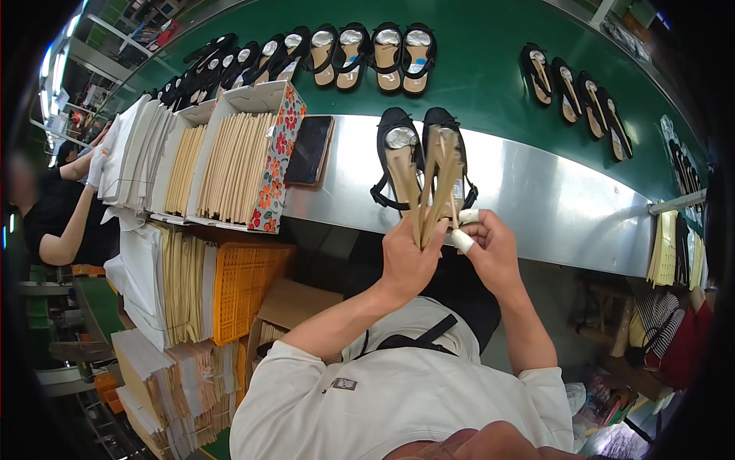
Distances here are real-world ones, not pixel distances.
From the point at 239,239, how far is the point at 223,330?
37.2 cm

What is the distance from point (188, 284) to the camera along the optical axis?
0.576 meters

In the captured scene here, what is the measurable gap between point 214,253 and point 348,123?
1227 mm

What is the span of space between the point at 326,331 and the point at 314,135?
38.2 cm

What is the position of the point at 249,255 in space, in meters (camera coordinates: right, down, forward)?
(-0.470, 0.117, 0.876)

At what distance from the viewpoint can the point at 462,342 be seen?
1.362 ft

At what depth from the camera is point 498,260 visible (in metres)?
0.283

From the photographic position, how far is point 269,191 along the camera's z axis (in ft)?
1.370

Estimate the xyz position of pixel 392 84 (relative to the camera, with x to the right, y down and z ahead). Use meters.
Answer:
(0.062, -0.327, 0.473)

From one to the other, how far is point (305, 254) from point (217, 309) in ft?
2.053

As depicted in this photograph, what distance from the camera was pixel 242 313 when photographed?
0.855m

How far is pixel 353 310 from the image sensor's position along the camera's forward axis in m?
0.339

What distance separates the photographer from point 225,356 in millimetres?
831

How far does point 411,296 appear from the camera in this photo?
12.27 inches

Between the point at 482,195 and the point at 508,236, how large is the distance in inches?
50.59

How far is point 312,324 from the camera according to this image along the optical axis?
0.357 meters

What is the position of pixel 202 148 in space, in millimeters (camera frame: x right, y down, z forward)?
(-374, -178, 428)

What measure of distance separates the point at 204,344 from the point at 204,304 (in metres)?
0.219
